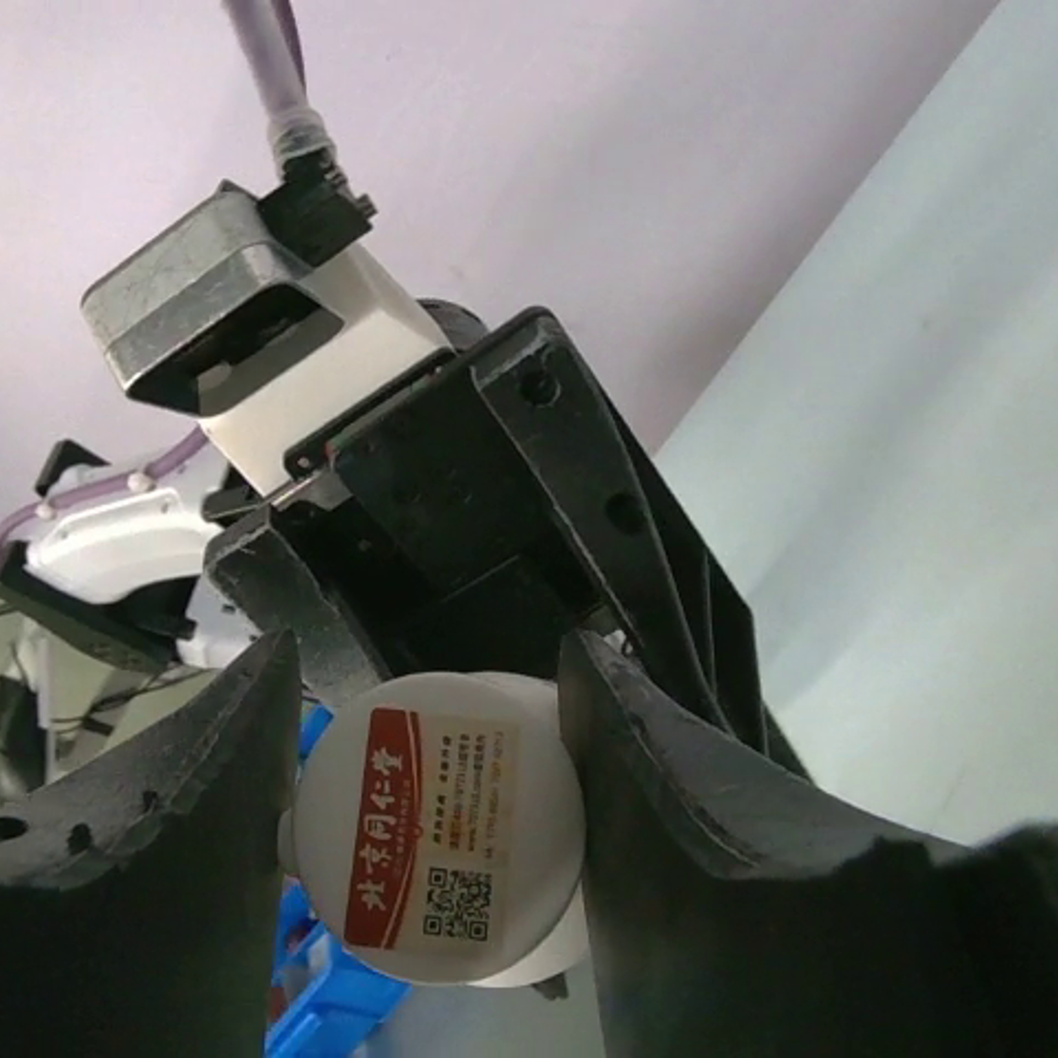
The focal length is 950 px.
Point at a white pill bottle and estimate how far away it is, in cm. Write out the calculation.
Location: (433, 827)
Opposite edges: (435, 673), (435, 984)
Apparent span = 984 − 673 = 311 px
True span ≈ 3.8 cm
Depth = focal length × true span ÷ apparent span = 950 × 3.8 ÷ 311 = 11.6 cm
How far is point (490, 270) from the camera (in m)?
0.782
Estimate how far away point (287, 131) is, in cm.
19.1
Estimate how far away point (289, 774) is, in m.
0.124
